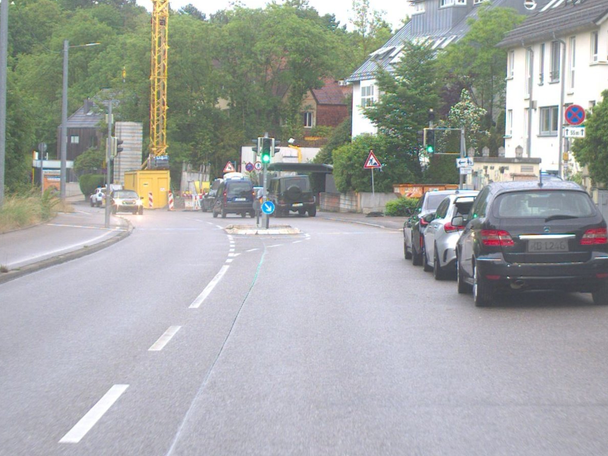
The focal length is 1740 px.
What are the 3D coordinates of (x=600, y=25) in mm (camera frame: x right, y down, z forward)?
(12024, -8156, 70525)

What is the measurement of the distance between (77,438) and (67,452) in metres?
0.56

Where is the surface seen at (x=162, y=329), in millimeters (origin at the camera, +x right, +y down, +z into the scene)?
(-1561, 1109, 19289)

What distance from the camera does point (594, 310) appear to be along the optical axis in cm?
2170

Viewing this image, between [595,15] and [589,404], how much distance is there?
6150 centimetres

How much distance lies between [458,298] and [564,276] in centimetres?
296

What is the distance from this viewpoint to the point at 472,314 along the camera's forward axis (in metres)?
20.9

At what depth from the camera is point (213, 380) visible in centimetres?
1421

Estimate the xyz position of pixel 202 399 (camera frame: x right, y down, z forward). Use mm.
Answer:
(-747, 1256, 12858)

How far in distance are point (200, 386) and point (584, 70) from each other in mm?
61727

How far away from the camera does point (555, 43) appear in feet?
256

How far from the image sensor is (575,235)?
857 inches

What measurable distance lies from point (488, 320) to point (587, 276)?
2060mm

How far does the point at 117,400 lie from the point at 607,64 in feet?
195

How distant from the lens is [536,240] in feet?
71.3

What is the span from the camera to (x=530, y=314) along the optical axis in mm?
20852

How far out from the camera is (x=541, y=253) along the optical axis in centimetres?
2159

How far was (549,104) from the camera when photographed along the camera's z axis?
257ft
